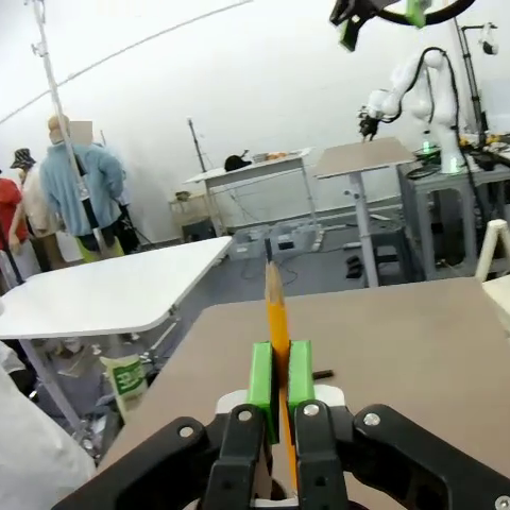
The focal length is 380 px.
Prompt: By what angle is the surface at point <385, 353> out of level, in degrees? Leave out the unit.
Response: 0

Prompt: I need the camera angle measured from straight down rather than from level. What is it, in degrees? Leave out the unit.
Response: 70

